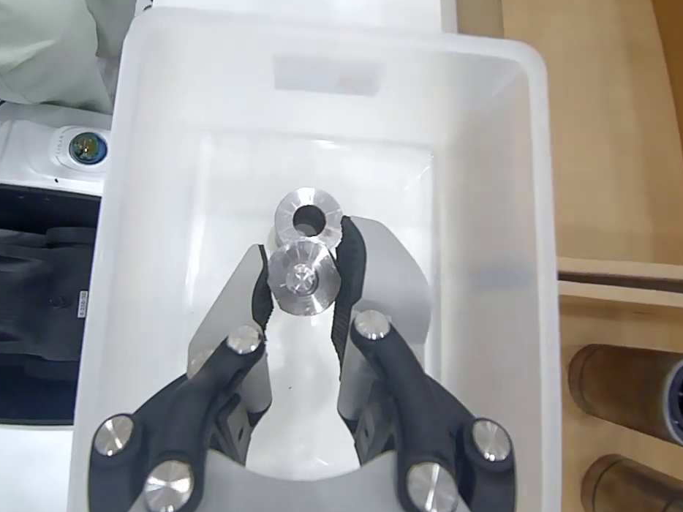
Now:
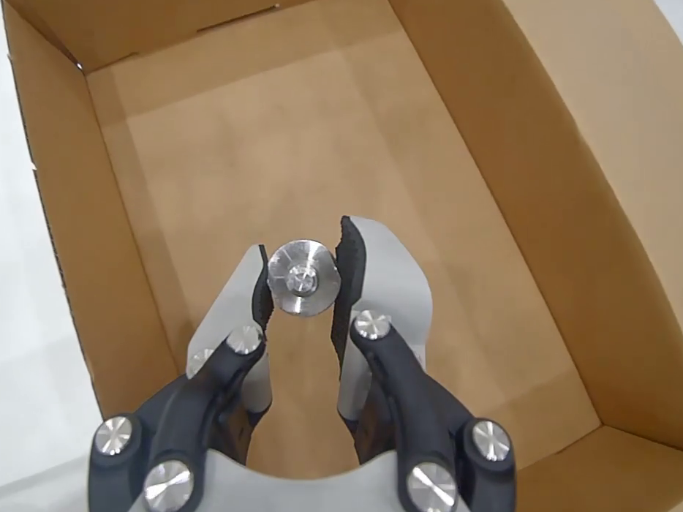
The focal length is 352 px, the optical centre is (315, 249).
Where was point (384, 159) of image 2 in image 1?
[621, 63]
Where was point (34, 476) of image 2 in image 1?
[346, 136]
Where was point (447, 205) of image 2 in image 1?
[650, 108]
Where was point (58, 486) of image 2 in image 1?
[361, 150]
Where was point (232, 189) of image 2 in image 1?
[526, 33]
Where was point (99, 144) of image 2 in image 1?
out of view
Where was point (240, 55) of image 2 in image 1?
out of view
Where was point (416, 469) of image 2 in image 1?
on the gripper
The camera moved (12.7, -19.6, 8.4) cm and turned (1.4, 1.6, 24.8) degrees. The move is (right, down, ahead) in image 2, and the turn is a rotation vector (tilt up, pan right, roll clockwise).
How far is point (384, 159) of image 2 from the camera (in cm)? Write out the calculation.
In image 1: (621, 63)
Lens distortion: too large to triangulate
Depth ≈ 20.7 cm
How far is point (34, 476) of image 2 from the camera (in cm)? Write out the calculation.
In image 1: (346, 136)
Lens distortion: too large to triangulate
Depth ≈ 17.4 cm
